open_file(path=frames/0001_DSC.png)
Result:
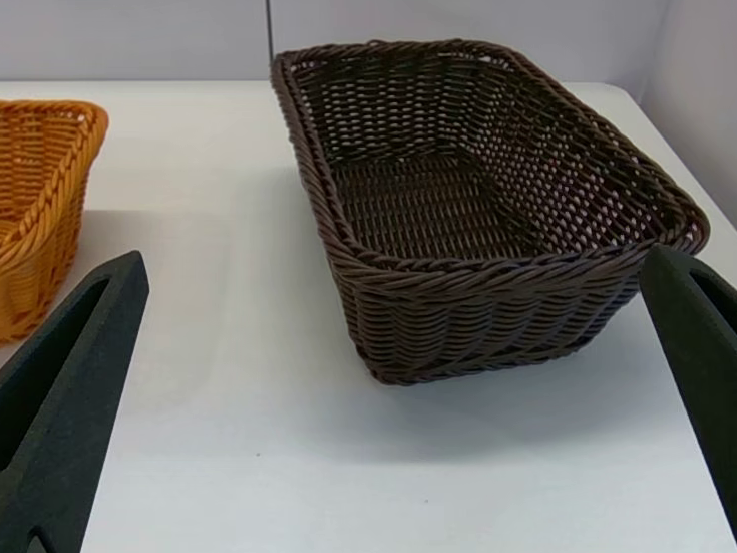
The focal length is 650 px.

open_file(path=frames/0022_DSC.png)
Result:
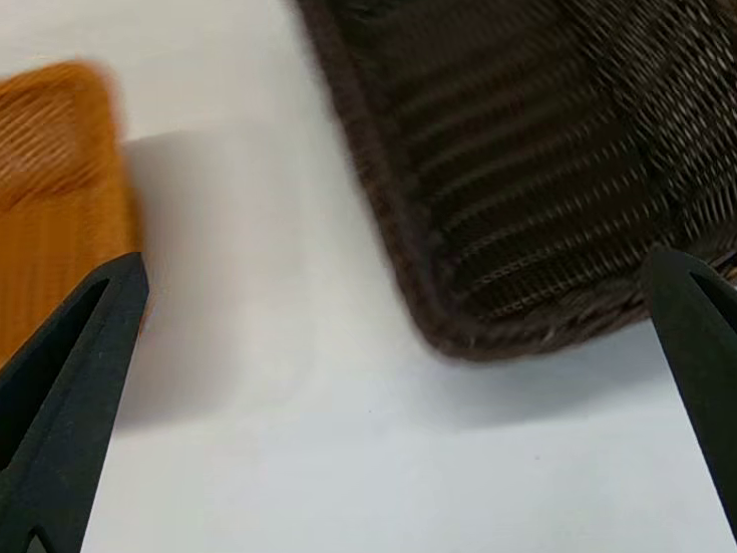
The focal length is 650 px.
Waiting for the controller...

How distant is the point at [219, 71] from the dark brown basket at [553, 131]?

23.6 centimetres

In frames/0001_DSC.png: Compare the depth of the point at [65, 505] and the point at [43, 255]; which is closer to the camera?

The point at [65, 505]

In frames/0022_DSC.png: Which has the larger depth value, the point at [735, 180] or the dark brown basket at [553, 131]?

The dark brown basket at [553, 131]

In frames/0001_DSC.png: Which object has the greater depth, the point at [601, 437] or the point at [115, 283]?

The point at [601, 437]

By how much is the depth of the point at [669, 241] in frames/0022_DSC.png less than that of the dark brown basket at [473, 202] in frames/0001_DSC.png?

11.9 centimetres

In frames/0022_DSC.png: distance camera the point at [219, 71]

46.5 centimetres

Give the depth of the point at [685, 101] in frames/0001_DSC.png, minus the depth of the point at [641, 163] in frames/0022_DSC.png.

23.2 centimetres

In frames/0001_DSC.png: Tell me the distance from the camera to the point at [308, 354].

36.3 centimetres

